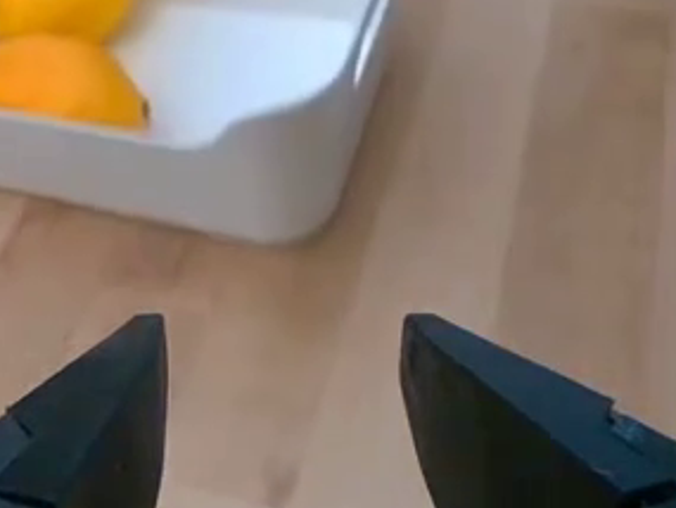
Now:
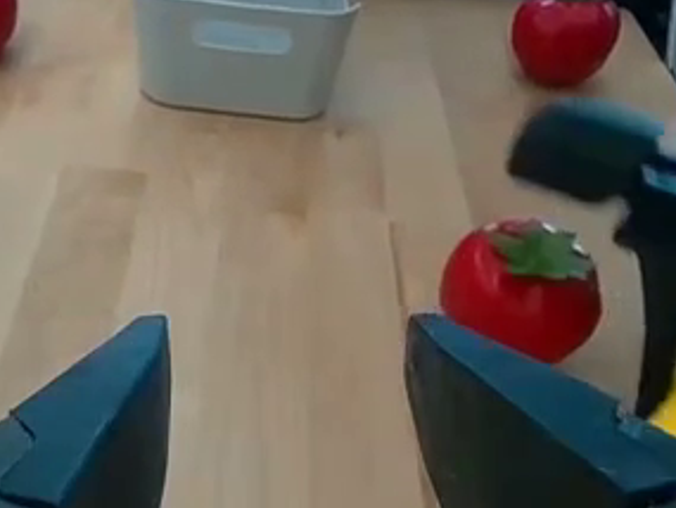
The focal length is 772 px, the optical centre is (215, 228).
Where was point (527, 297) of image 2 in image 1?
out of view
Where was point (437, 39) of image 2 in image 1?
out of view
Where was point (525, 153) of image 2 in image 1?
moved
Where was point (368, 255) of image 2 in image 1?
out of view
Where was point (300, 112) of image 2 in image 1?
out of view
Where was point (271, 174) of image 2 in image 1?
out of view
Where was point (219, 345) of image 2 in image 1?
out of view
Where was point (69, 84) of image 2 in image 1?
out of view
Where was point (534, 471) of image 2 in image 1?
on the gripper
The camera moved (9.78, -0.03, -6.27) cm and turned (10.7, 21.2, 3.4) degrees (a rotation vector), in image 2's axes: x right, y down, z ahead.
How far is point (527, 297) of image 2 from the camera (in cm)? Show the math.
Match in image 1: out of view, so can't triangulate
Depth by eye ≈ 32.4 cm
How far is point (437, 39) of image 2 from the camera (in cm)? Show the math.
Match in image 1: out of view, so can't triangulate
Depth by eye ≈ 58.9 cm
